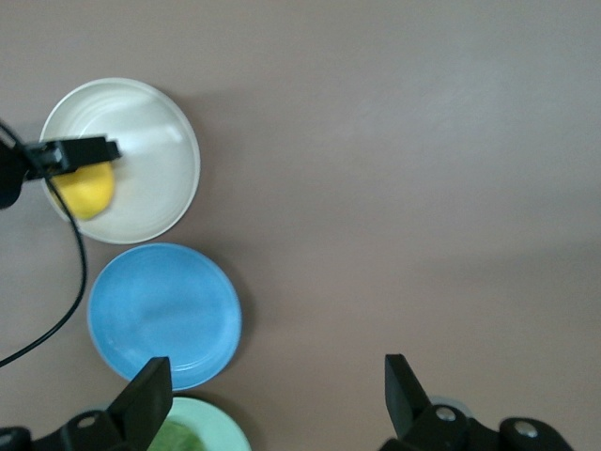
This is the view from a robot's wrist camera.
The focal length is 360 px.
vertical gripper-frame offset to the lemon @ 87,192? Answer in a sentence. The lemon @ 87,192 is 7.0 centimetres up.
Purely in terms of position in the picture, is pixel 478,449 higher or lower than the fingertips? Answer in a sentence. In the picture, pixel 478,449 appears lower than the fingertips.
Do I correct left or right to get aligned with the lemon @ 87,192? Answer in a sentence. It's left for the lemon @ 87,192.
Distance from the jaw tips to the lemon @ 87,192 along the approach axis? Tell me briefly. 26.8 centimetres forward.
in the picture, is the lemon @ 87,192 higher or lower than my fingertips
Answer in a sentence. In the picture, the lemon @ 87,192 appears higher than the fingertips.
